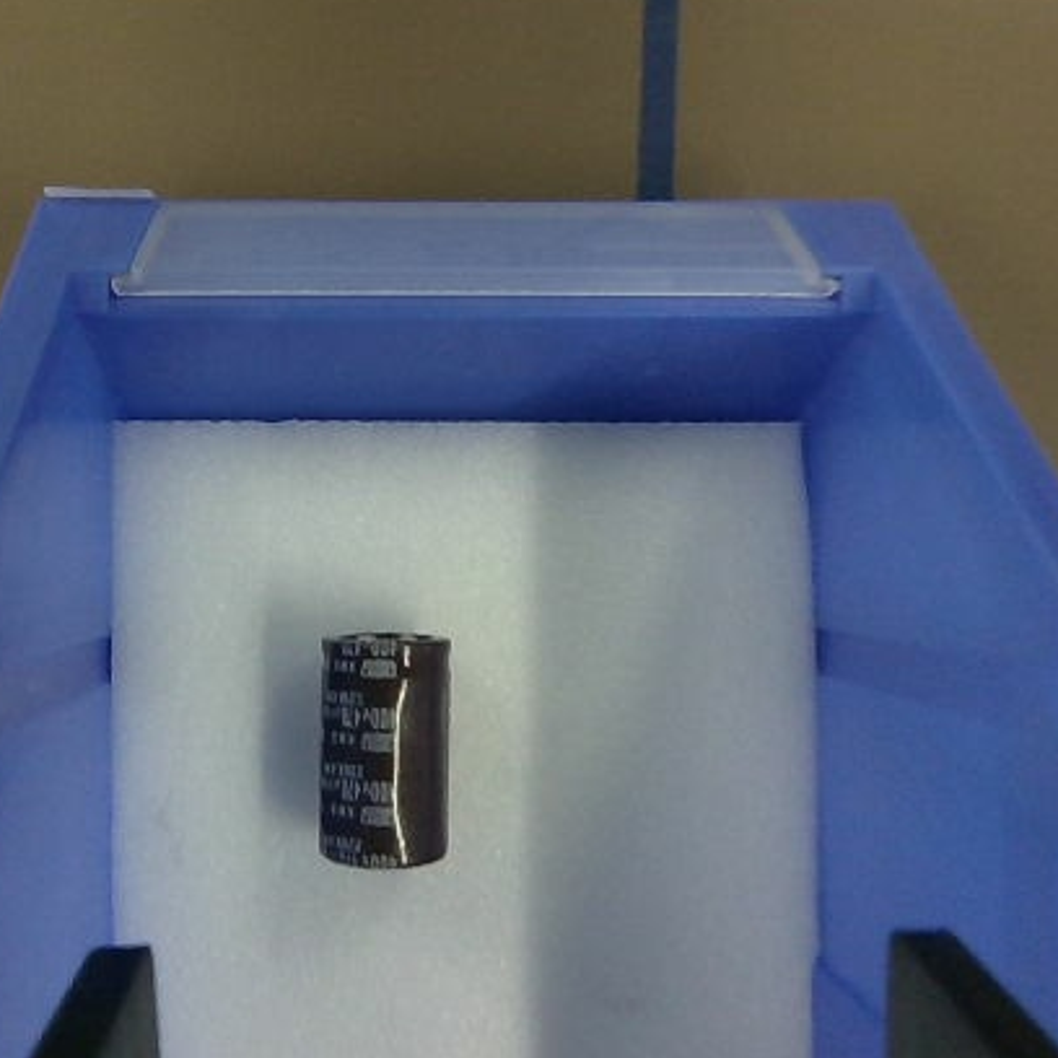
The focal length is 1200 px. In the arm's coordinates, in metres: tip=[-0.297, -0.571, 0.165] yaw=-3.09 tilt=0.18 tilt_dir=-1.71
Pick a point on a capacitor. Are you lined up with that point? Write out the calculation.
Capacitor: at (385, 696)
Where the gripper would land: (458, 810)
Error right in the picture: about -0.018 m
Error up in the picture: about 0.029 m
Picture right, in the arm's axes = (cos(yaw), sin(yaw)) = (cos(-3.09), sin(-3.09)) = (-0.999, -0.052)
Picture up, in the arm's axes = (-sin(yaw), cos(yaw)) = (0.052, -0.999)
Move = error right * picture right + error up * picture up = -0.018 * (-0.999, -0.052) + 0.029 * (0.052, -0.999) = (0.019, -0.028) m
Goal = tip + move = (-0.297, -0.571) + (0.019, -0.028) = (-0.278, -0.599) m
Length of the move = sqrt(0.019^2 + (-0.028)^2) = 0.034 m
Lined up (within 0.02 m)? 0.034 >= 0.02, so no
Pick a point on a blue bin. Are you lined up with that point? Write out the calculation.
Blue bin: at (978, 636)
Where the gripper would land: (458, 810)
Error right in the picture: about 0.097 m
Error up in the picture: about 0.042 m
Picture right, in the arm's axes = (cos(yaw), sin(yaw)) = (cos(-3.09), sin(-3.09)) = (-0.999, -0.052)
Picture up, in the arm's axes = (-sin(yaw), cos(yaw)) = (0.052, -0.999)
Move = error right * picture right + error up * picture up = 0.097 * (-0.999, -0.052) + 0.042 * (0.052, -0.999) = (-0.095, -0.047) m
Goal = tip + move = (-0.297, -0.571) + (-0.095, -0.047) = (-0.392, -0.618) m
Length of the move = sqrt((-0.095)^2 + (-0.047)^2) = 0.106 m
Lined up (within 0.02 m)? 0.106 >= 0.02, so no
